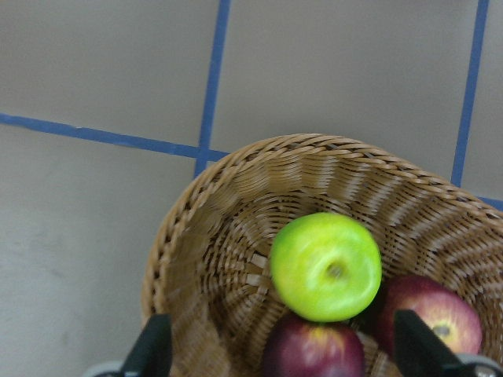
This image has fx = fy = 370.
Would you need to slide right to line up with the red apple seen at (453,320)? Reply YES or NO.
YES
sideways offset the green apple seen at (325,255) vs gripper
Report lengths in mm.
Should be 38 millimeters right.
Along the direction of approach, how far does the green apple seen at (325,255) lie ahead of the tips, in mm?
93 millimeters forward.
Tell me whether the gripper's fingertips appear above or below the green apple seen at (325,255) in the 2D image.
In the 2D image, the gripper's fingertips are below the green apple seen at (325,255).
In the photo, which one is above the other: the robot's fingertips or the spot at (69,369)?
The robot's fingertips appear above the spot at (69,369) in the photo.
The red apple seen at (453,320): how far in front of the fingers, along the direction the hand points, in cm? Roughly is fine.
10 centimeters from the fingertips.
